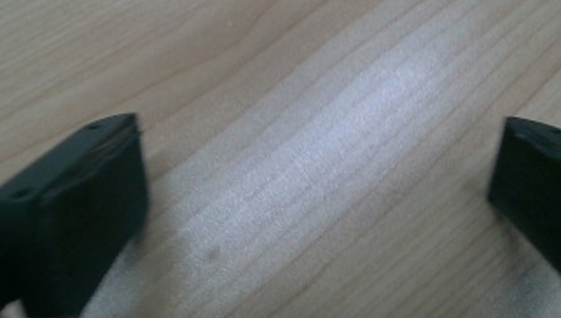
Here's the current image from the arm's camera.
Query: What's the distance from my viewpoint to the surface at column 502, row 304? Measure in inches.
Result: 3.5 in
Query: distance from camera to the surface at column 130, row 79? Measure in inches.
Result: 4.4 in
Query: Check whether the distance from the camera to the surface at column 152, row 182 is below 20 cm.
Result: yes
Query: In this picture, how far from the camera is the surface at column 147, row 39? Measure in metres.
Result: 0.117 m
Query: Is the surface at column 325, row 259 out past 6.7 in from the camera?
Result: no
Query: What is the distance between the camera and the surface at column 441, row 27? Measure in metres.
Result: 0.118 m
